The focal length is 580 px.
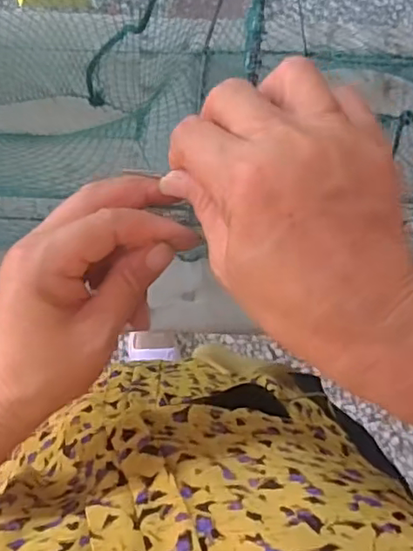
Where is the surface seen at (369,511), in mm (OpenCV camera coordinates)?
(64, 92, 252)

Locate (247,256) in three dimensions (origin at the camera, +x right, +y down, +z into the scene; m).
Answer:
(0.014, -0.008, 0.214)

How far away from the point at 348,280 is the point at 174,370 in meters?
0.262

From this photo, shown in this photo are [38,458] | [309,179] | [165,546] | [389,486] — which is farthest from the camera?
[38,458]

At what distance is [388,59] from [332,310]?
42.9 centimetres

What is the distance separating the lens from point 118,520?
0.252 metres

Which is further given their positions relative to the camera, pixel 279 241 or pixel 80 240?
pixel 80 240

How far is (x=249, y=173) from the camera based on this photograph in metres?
0.205

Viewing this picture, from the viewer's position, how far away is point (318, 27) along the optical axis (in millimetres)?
1285

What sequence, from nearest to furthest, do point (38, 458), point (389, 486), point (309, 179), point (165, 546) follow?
point (309, 179) → point (165, 546) → point (389, 486) → point (38, 458)

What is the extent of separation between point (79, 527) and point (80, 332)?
3.09 inches

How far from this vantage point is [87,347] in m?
0.254

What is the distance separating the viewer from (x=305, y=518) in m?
0.243

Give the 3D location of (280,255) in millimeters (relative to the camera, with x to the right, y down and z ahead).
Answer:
(25, -8, 208)

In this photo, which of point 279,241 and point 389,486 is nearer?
point 279,241

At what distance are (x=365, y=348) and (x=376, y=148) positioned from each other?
0.074 meters

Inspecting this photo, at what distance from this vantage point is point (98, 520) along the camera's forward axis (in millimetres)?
253

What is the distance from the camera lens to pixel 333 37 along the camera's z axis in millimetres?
1294

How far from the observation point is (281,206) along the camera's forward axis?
205 mm

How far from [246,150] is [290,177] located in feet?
0.065

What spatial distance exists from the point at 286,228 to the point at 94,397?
0.245m

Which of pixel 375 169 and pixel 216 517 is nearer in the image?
pixel 375 169

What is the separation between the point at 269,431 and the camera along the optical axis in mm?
327
